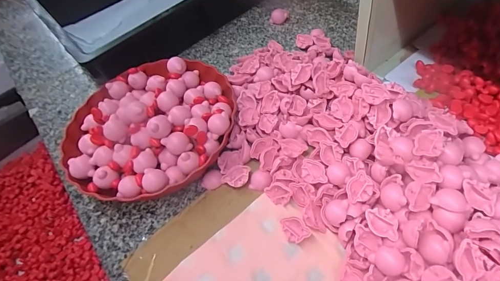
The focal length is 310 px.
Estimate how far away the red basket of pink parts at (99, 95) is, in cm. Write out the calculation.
Edge pixels: (63, 134), (231, 134)
True size ≈ 23.9 cm
Size in pixels = 231 − 63 = 168 px
Distance from the camera = focal length × true size ÷ size in pixels = 310 × 23.9 ÷ 168 = 44.1 cm
